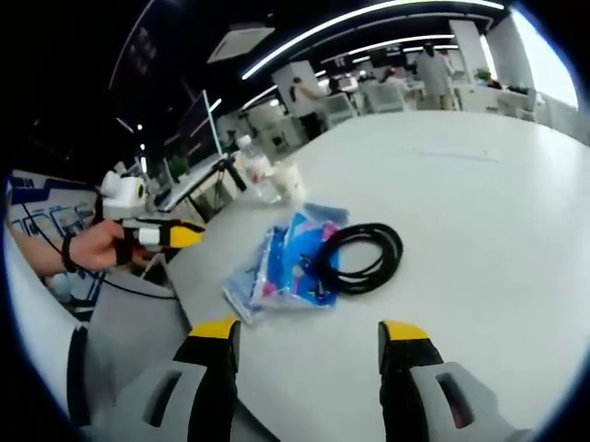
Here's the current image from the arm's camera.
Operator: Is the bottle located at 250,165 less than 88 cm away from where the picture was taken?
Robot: yes
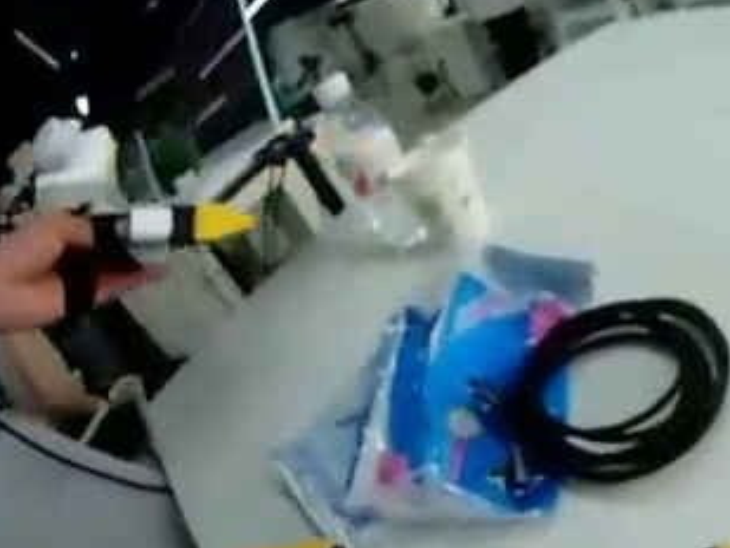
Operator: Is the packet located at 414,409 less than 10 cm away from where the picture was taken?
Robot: no
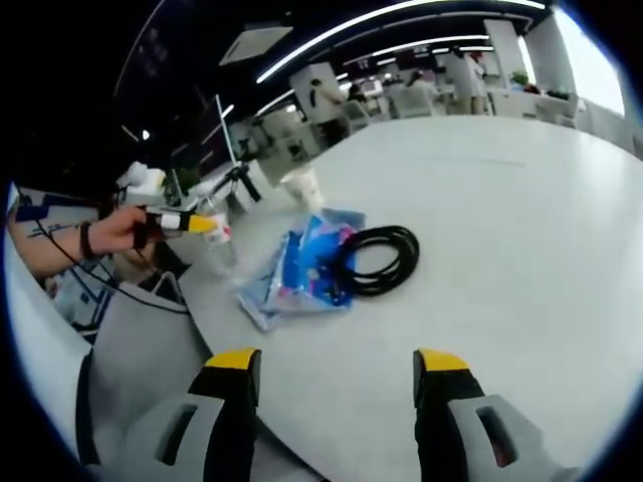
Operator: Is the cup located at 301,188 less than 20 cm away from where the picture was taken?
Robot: no
